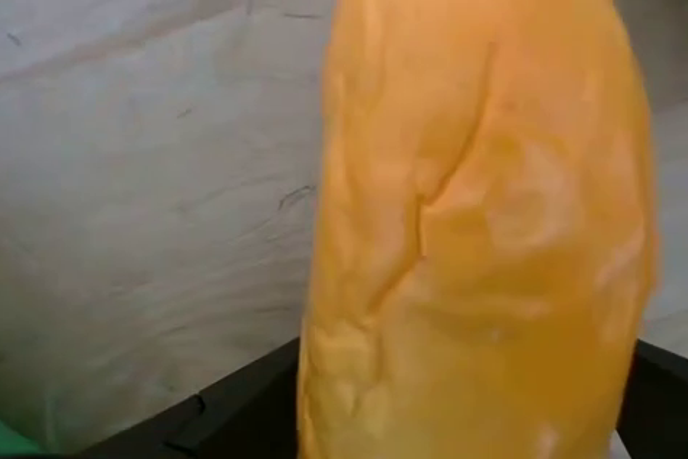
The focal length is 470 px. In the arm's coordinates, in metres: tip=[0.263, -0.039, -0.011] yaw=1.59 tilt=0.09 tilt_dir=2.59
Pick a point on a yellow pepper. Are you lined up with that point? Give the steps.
Yellow pepper: at (475, 276)
Going straight down, the gripper lands at: (456, 348)
Error right in the picture: about -0.002 m
Error up in the picture: about 0.026 m
Picture right, in the arm's axes = (cos(yaw), sin(yaw)) = (cos(1.59), sin(1.59)) = (-0.019, 1.000)
Picture up, in the arm's axes = (-sin(yaw), cos(yaw)) = (-1.000, -0.019)
Move = error right * picture right + error up * picture up = -0.002 * (-0.019, 1.000) + 0.026 * (-1.000, -0.019) = (-0.026, -0.002) m
Goal = tip + move = (0.263, -0.039) + (-0.026, -0.002) = (0.237, -0.041) m
Length of the move = sqrt((-0.026)^2 + (-0.002)^2) = 0.026 m
Lined up (within 0.02 m)? 0.026 >= 0.02, so no
